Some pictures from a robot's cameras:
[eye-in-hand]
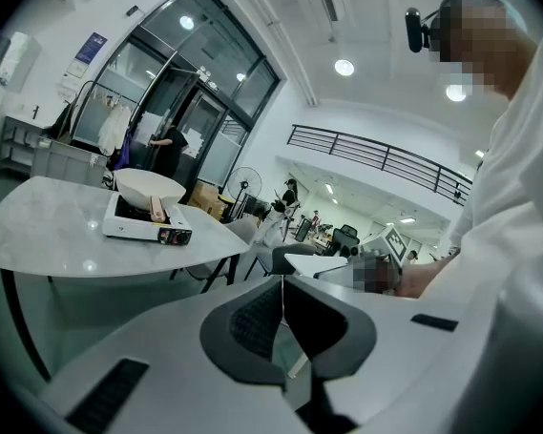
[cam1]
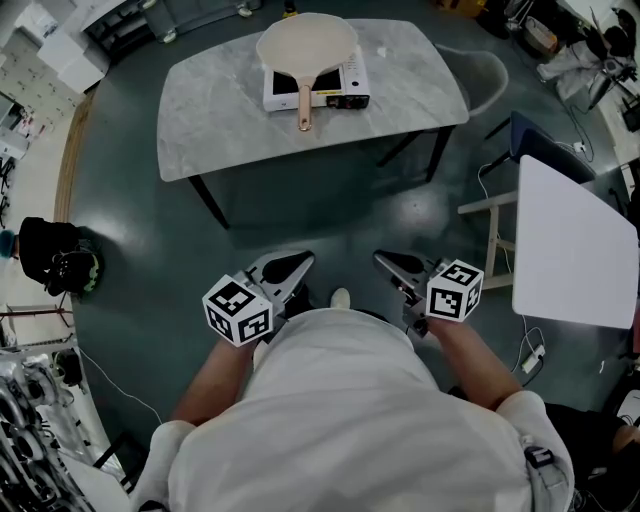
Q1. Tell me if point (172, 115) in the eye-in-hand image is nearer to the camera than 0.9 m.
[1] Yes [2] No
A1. [2]

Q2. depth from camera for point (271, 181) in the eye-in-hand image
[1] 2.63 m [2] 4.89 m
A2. [2]

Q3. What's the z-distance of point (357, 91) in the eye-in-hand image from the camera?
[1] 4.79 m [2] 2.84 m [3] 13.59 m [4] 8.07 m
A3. [2]

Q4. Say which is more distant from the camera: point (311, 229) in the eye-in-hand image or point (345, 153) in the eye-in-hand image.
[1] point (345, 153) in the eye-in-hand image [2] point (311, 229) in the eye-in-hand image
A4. [2]

